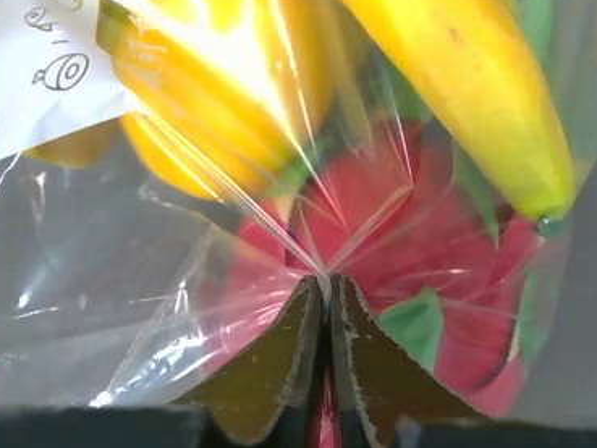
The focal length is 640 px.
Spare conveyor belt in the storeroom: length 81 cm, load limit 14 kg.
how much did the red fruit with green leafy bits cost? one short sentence Can't tell its price from the photo.
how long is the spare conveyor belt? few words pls 81 cm long
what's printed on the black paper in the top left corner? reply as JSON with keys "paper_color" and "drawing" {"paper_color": "white", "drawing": "small fish-like line drawings"}
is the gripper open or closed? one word Closed
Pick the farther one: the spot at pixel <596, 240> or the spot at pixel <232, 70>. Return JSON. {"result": "spot at pixel <596, 240>"}
